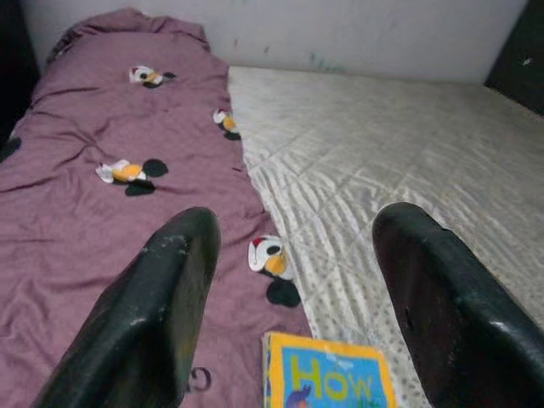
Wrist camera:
(1) What's the range from the camera to the point at (329, 150)? Reply in plain English.
Solution: The camera is separated from the point at (329, 150) by 87.7 cm.
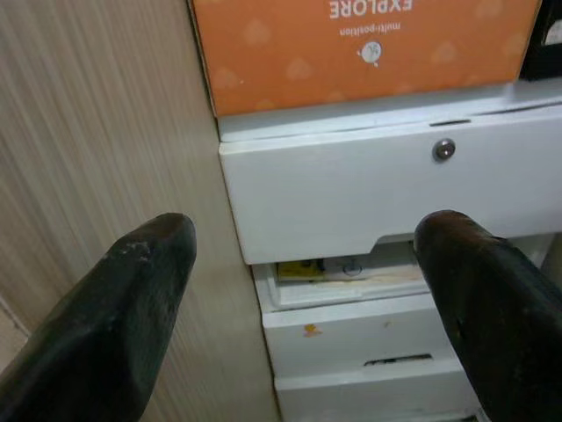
(2) What's the range from the camera to the point at (115, 123)? Reply in plain English.
Solution: The camera is separated from the point at (115, 123) by 15.2 cm.
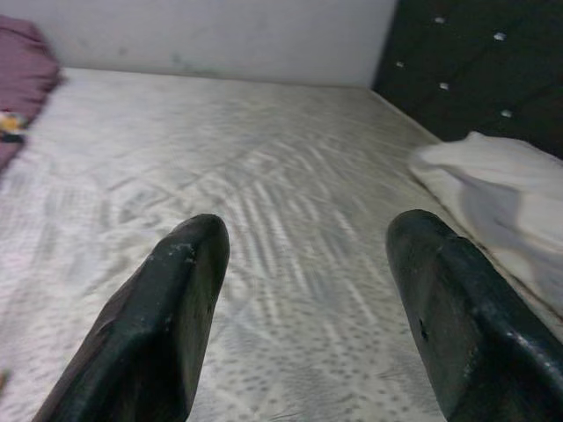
(3) What's the range from the camera to the point at (541, 225)? Reply in plain English.
Solution: The camera is separated from the point at (541, 225) by 65.7 cm.
